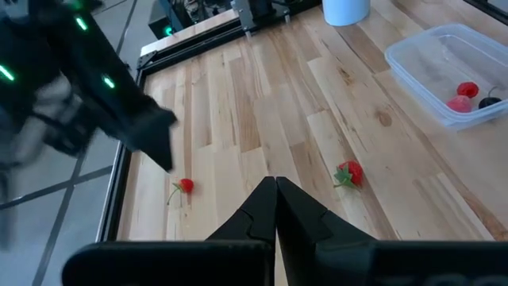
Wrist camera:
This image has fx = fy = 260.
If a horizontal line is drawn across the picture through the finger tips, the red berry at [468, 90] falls above it.
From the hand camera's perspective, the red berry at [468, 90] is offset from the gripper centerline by 5 millimeters up.
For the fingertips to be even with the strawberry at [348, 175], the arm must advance 212 millimeters.
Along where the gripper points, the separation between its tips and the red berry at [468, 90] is 279 millimeters.
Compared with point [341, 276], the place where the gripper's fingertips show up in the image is higher.
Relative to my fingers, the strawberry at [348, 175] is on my right.
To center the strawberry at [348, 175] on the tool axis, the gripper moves 112 millimeters right and 100 millimeters down.
